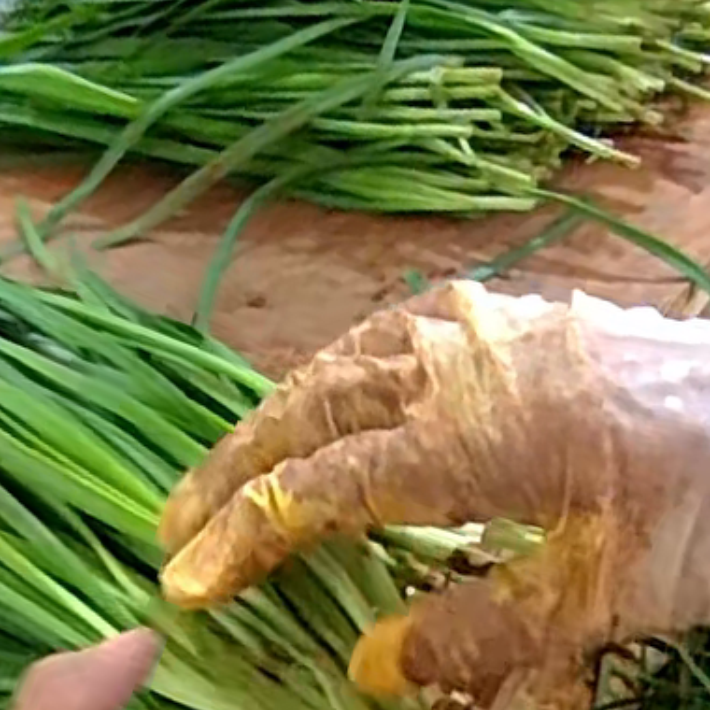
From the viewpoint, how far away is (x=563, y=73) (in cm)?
52.5

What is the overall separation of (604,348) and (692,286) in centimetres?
29.3

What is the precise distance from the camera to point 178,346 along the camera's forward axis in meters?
0.318

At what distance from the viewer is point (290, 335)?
478 mm

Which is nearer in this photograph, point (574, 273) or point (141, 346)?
point (141, 346)

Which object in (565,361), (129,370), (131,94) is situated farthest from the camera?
(131,94)

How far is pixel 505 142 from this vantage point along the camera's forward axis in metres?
0.532

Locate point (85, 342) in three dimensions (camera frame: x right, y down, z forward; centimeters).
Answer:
(-7.7, -0.4, 32.1)

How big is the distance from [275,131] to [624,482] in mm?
369

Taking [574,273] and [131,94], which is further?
[131,94]

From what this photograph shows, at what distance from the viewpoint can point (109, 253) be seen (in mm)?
535

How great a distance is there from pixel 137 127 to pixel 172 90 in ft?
0.088

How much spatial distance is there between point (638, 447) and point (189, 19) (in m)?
0.460

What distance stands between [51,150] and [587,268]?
0.951 feet

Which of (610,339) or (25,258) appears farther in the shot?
(25,258)

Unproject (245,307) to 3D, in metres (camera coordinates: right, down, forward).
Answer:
(-0.048, -0.021, 0.491)

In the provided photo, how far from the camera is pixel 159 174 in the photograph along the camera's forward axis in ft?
1.838

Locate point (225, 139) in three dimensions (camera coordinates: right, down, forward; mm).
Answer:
(-64, -107, 551)

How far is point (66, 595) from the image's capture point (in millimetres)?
259

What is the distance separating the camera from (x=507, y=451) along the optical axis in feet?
0.687

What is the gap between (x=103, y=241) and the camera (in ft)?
1.772

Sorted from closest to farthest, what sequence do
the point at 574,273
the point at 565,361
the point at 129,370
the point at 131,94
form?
the point at 565,361 < the point at 129,370 < the point at 574,273 < the point at 131,94

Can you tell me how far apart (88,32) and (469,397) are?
1.594 ft
